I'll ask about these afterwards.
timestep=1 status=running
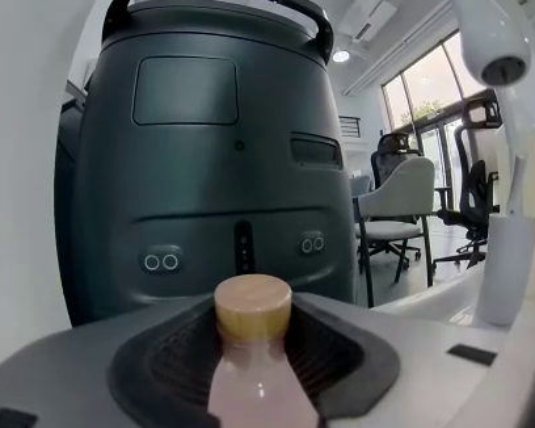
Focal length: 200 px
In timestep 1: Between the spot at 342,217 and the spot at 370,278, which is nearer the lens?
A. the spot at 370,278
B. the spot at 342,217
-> B. the spot at 342,217
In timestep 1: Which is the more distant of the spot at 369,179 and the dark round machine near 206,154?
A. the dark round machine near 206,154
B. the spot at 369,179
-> B. the spot at 369,179
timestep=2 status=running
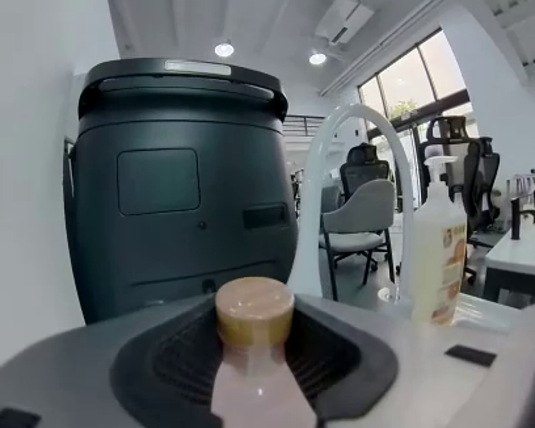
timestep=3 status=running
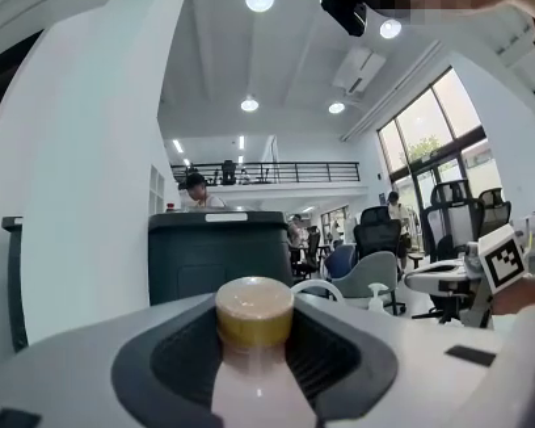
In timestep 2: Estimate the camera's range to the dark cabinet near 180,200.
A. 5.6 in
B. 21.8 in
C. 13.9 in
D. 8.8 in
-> C. 13.9 in
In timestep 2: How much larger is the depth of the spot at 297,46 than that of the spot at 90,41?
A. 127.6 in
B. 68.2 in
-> A. 127.6 in
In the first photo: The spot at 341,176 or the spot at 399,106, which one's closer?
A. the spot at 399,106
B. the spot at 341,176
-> B. the spot at 341,176
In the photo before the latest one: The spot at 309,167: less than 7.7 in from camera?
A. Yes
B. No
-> A. Yes
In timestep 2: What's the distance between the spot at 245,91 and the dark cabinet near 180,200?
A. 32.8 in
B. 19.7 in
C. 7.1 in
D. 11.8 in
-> D. 11.8 in
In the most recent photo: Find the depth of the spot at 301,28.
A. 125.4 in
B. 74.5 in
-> A. 125.4 in
